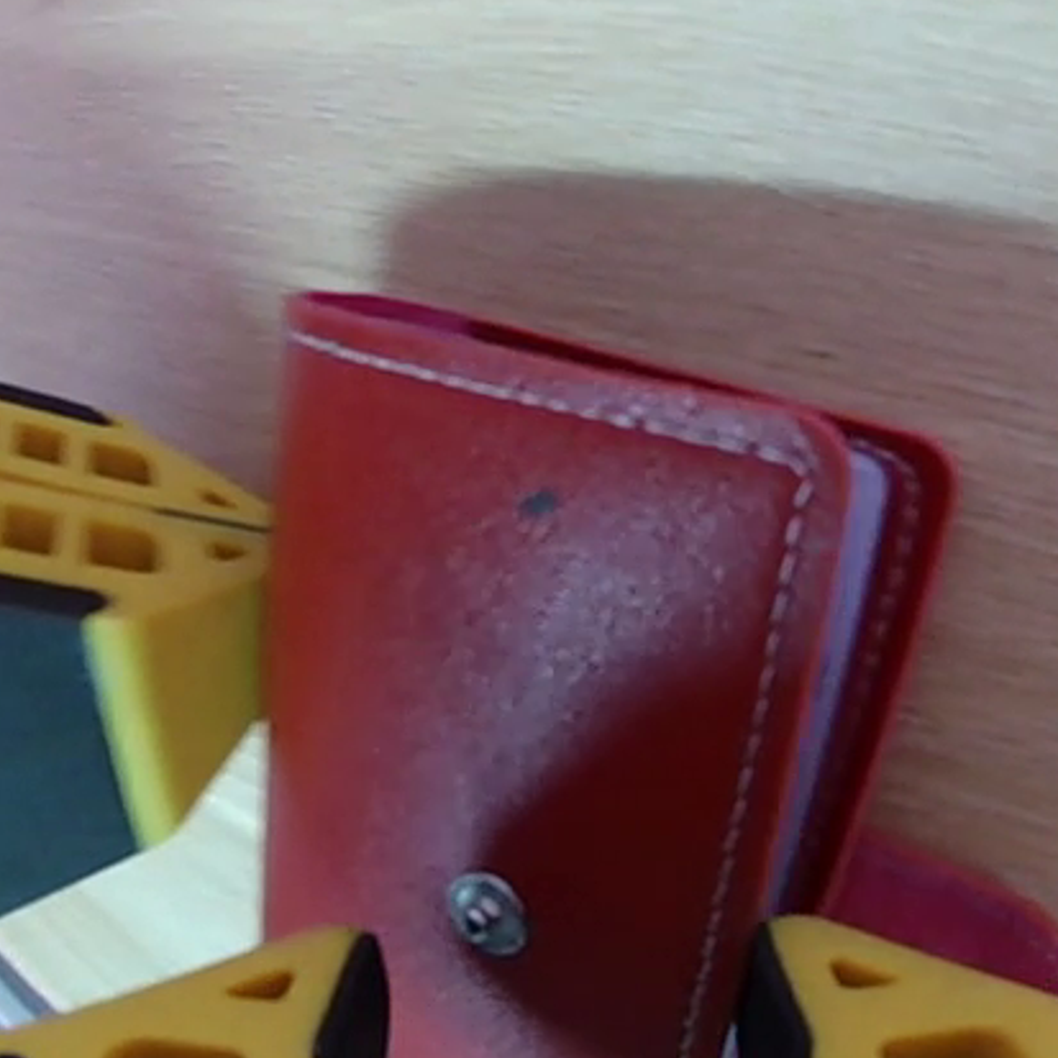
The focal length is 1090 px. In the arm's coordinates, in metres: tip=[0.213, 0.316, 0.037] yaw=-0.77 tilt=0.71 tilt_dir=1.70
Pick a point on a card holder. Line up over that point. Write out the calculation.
Card holder: at (593, 600)
Where the gripper would land: (595, 951)
Gap right in the image ≈ 0.000 m
Gap up in the image ≈ 0.035 m
Image right, in the arm's axes = (cos(yaw), sin(yaw)) = (cos(-0.77), sin(-0.77)) = (0.718, -0.696)
Image up, in the arm's axes = (-sin(yaw), cos(yaw)) = (0.696, 0.718)
Move = gap right * image right + gap up * image up = 0.000 * (0.718, -0.696) + 0.035 * (0.696, 0.718) = (0.024, 0.025) m
Goal = tip + move = (0.213, 0.316) + (0.024, 0.025) = (0.237, 0.341) m
Length of the move = sqrt(0.024^2 + 0.025^2) = 0.035 m
Already lined up (within 0.02 m)? 0.035 >= 0.02, so no
